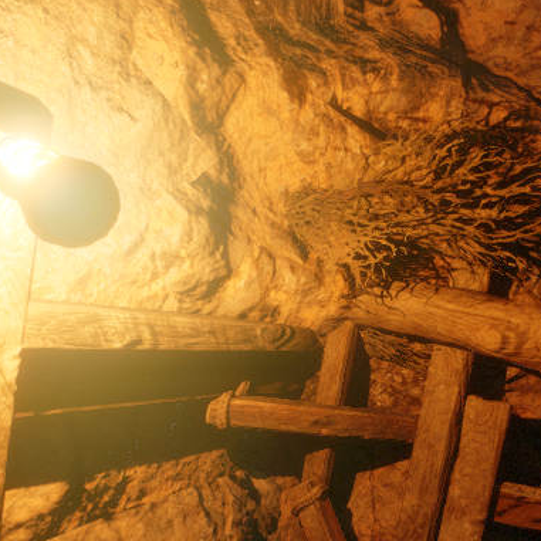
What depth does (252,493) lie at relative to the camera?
315 cm

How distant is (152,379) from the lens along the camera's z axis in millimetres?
2326

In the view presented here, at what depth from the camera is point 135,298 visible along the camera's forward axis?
240 cm

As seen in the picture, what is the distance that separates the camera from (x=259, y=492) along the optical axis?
10.5 ft

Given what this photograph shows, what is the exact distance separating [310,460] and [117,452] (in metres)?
1.26

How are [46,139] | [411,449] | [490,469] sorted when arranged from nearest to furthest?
[46,139]
[490,469]
[411,449]

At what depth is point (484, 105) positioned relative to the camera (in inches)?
109

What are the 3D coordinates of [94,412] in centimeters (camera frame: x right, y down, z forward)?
(-87, 73, 232)

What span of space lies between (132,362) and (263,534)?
1675 millimetres

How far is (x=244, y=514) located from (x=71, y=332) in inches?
77.9

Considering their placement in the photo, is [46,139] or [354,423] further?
[354,423]

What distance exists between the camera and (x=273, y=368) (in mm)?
3055

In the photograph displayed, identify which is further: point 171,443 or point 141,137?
point 171,443

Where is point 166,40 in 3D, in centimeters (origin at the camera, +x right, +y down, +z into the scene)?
(-50, -113, 257)

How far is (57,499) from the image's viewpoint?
89.0 inches

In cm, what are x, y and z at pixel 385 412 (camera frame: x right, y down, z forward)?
(79, 97, 292)

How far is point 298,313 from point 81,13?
1.82m

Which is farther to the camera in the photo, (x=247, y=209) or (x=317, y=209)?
(x=317, y=209)

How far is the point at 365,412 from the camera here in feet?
9.28

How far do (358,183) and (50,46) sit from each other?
1.54 m

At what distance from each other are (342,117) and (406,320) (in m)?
1.28

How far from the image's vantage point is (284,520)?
321 centimetres

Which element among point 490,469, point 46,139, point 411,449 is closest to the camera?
point 46,139
